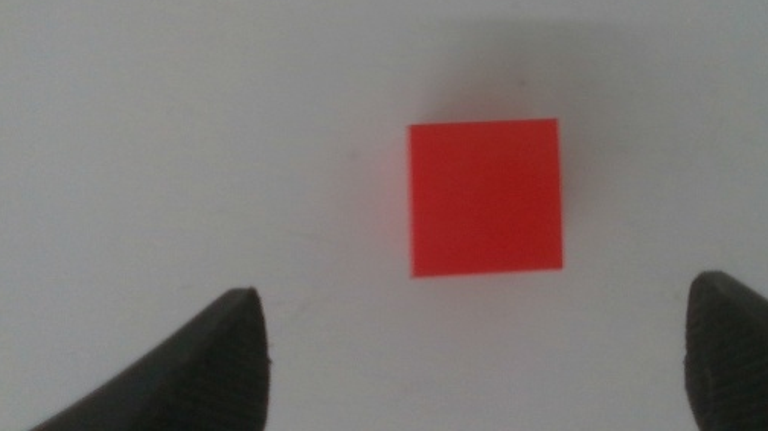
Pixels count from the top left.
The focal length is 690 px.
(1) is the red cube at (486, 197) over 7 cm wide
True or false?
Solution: False.
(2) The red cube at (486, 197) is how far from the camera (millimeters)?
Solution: 227 mm.
